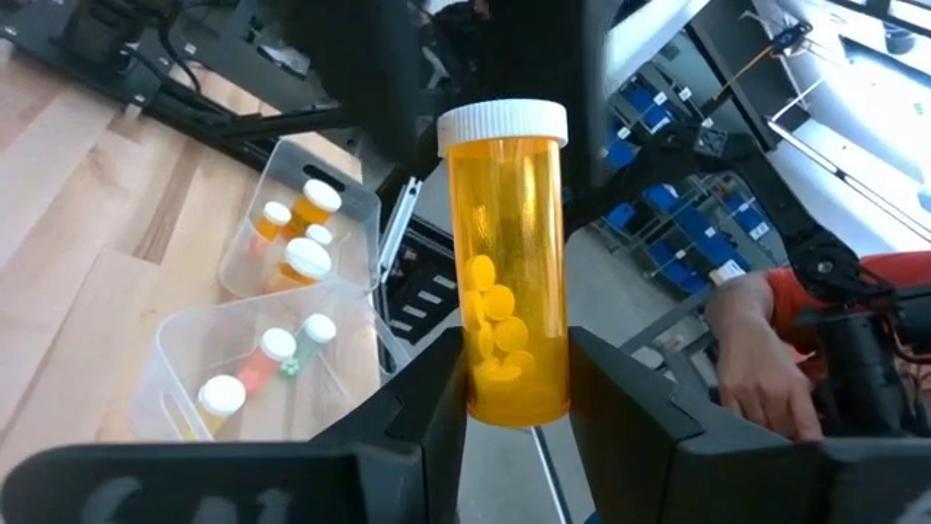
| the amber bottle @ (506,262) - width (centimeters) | 2.3 |
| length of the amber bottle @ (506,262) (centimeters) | 6.6 |
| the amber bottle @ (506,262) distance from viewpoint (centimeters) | 9.7 |
